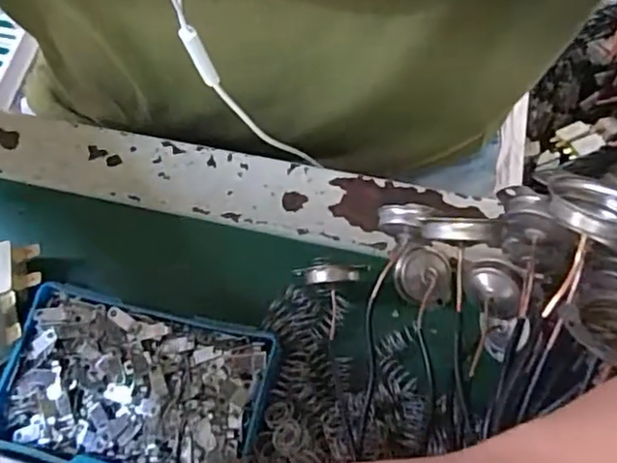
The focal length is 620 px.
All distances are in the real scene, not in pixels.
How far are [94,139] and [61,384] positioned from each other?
5.14 inches

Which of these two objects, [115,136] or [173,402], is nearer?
[173,402]

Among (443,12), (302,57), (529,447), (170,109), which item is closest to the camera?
(529,447)

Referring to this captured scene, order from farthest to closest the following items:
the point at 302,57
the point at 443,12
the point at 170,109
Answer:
1. the point at 170,109
2. the point at 302,57
3. the point at 443,12

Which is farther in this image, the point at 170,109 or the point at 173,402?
the point at 170,109

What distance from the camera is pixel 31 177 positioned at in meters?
0.33

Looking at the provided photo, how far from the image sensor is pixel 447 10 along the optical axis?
10.20 inches

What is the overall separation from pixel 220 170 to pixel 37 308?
0.11m

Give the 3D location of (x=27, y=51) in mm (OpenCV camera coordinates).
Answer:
(-282, -180, 601)

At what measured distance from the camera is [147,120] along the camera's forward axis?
0.37 meters

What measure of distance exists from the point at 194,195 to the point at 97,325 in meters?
0.08

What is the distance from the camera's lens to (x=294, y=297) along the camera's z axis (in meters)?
0.30

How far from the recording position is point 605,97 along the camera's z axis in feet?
2.74

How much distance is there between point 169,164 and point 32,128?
84mm

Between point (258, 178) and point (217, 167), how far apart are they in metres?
0.02

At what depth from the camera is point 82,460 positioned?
259 millimetres

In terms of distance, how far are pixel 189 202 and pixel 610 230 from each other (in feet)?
0.68

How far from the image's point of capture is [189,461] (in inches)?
10.44

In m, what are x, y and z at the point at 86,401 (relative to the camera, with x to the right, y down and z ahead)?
(-0.097, 0.073, 0.278)

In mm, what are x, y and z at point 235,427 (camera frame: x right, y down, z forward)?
(-31, 81, 269)

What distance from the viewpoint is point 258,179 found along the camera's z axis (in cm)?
32.3

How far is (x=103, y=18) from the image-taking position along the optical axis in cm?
30.4

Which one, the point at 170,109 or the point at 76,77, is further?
the point at 76,77
